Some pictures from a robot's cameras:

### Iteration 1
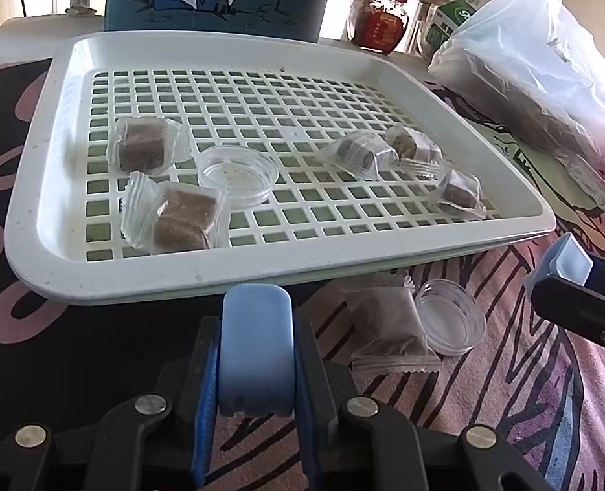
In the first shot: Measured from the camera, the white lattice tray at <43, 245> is 115 millimeters away.

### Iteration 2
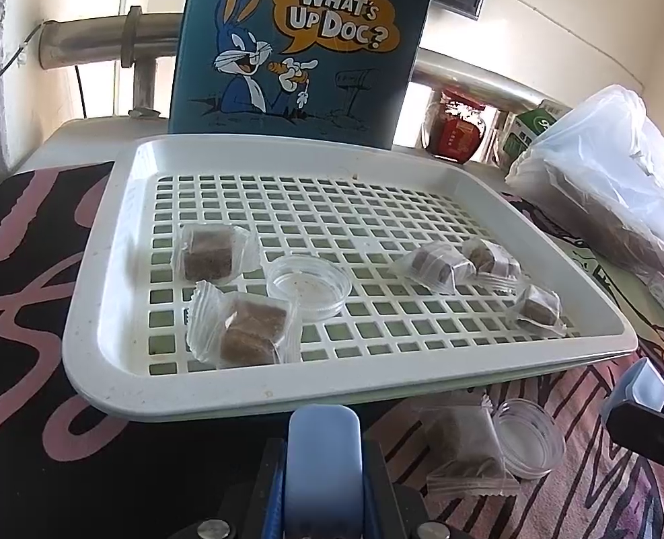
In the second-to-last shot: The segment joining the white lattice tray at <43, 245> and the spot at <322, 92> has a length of 272 millimeters.

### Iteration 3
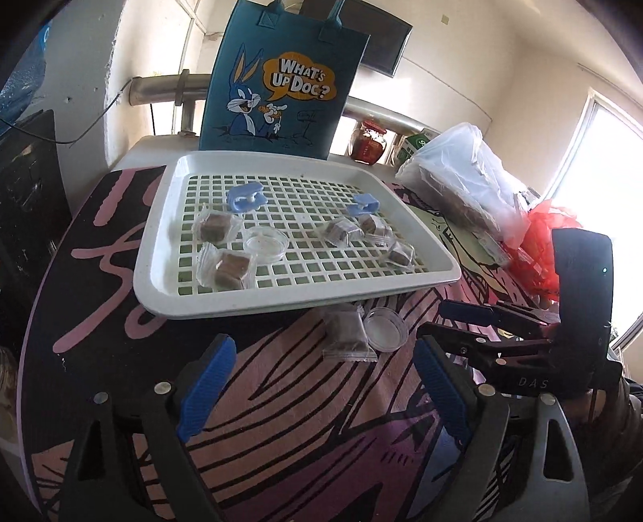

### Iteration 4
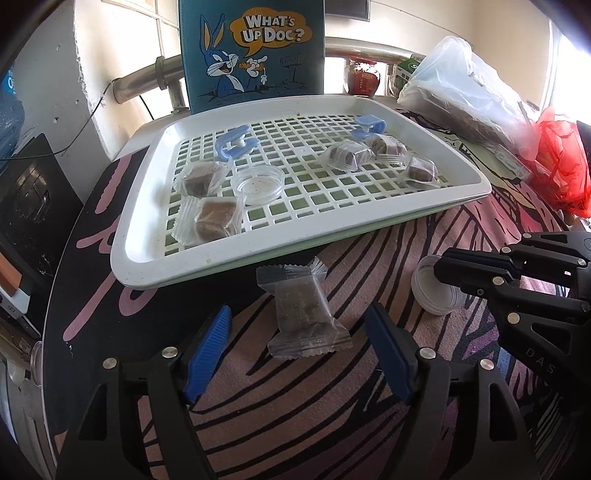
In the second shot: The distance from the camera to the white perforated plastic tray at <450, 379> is 145 millimeters.

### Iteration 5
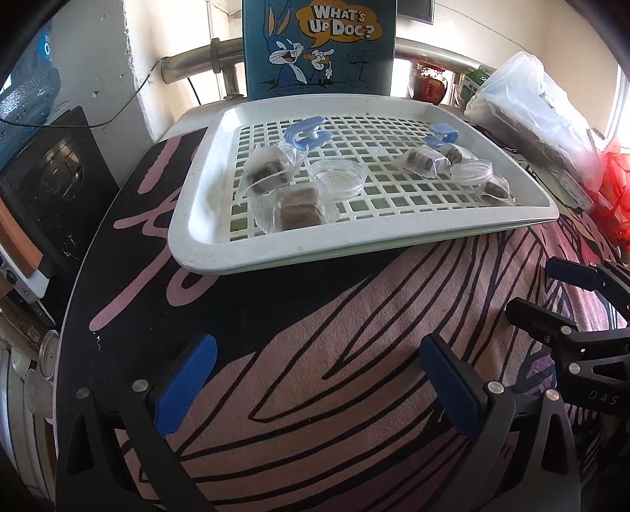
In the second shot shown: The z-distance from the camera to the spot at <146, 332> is 163 millimeters.
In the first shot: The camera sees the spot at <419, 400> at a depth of 158 millimeters.
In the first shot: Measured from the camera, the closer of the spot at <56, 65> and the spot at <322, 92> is the spot at <56, 65>.
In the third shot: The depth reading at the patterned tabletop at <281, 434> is 125 millimeters.
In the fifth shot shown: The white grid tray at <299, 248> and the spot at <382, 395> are 78 millimeters apart.
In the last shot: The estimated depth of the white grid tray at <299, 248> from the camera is 102 millimeters.
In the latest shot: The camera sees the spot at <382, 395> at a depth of 98 millimeters.
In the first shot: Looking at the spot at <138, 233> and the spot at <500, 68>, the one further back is the spot at <500, 68>.
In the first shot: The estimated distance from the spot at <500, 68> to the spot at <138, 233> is 491 millimeters.
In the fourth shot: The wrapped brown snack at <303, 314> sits 105 millimeters from the camera.
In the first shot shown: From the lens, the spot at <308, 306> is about 177 millimeters away.
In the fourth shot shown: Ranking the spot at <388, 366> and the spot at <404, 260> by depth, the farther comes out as the spot at <404, 260>.
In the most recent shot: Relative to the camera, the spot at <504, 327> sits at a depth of 114 millimeters.
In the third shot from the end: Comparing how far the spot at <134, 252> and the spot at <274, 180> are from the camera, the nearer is the spot at <134, 252>.
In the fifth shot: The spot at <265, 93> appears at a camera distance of 327 millimeters.
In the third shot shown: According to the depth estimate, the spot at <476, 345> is 134 millimeters from the camera.
